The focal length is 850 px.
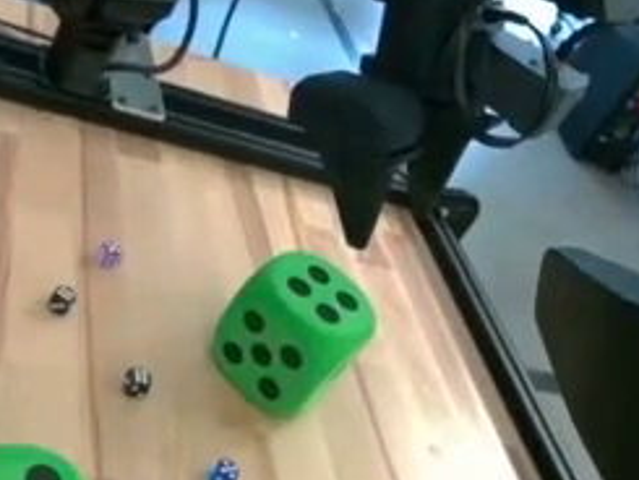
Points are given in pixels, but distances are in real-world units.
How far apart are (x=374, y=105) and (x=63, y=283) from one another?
0.886 ft

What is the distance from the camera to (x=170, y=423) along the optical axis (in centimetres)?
53.3

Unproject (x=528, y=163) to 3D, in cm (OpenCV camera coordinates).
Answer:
(82.7, -32.0, 357.6)

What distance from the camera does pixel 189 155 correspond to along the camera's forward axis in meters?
0.762

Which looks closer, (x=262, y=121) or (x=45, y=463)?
(x=45, y=463)

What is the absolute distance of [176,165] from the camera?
742 millimetres

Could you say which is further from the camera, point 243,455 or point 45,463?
point 243,455

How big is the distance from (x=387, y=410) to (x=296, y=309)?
14.4 centimetres

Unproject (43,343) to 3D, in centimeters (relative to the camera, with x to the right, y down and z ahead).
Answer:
(-17.4, 6.5, 52.6)

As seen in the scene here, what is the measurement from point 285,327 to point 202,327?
0.087 meters

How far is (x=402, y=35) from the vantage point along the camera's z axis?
463mm

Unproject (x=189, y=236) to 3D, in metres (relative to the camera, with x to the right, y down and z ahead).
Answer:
(-0.105, -0.004, 0.676)

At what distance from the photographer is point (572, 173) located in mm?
3734

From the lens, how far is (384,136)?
416 millimetres

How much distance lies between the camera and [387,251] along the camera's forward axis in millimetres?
809

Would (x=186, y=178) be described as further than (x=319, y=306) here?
Yes

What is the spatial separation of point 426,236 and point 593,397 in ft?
2.498

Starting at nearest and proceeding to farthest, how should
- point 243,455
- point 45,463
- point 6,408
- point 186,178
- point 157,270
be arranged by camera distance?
1. point 45,463
2. point 6,408
3. point 243,455
4. point 157,270
5. point 186,178

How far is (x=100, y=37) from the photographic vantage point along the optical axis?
68.2cm

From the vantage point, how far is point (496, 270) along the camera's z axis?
110.20 inches

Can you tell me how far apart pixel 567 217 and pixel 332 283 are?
2.914m

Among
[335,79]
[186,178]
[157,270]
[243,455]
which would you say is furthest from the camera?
[186,178]

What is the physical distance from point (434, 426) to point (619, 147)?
3.454m
